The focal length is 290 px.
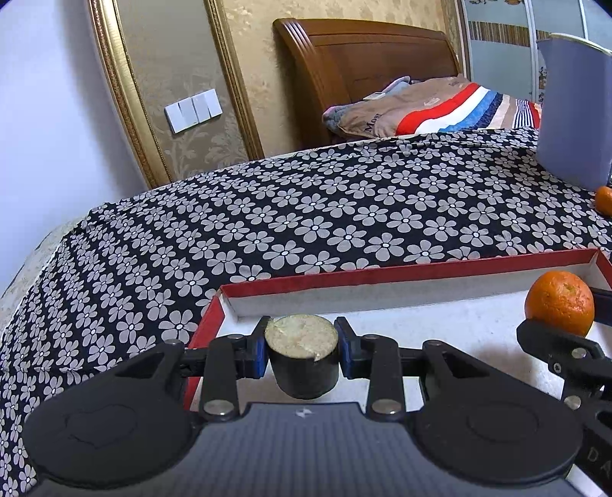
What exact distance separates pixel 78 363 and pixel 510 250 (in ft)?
1.410

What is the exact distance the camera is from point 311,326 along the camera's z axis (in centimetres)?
12.8

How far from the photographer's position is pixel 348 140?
3.123ft

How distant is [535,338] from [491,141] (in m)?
0.459

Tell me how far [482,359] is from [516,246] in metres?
0.131

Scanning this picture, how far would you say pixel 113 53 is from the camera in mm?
495

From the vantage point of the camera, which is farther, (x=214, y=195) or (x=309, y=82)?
(x=309, y=82)

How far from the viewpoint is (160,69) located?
62.6 centimetres

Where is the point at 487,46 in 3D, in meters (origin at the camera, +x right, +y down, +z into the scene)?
(2.051, -2.320, 2.032)

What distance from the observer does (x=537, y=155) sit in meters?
0.335

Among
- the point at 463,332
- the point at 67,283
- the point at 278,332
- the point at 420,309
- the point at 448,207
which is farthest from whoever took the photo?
the point at 67,283

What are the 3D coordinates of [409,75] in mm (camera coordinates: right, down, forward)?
(608, -1026, 1332)

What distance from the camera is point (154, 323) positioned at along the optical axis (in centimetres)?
23.1

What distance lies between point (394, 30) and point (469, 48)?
6.241ft

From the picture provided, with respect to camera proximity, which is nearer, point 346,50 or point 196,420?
point 196,420

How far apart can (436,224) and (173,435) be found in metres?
0.280

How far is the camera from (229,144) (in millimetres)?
886

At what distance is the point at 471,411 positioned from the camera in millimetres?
50

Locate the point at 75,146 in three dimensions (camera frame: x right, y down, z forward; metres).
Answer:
(-0.671, -0.318, 0.599)

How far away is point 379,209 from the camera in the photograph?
0.306 m

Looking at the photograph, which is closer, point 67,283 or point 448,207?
point 448,207

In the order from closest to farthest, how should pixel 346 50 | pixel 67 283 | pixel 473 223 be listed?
1. pixel 473 223
2. pixel 67 283
3. pixel 346 50

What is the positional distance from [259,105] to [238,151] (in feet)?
0.665
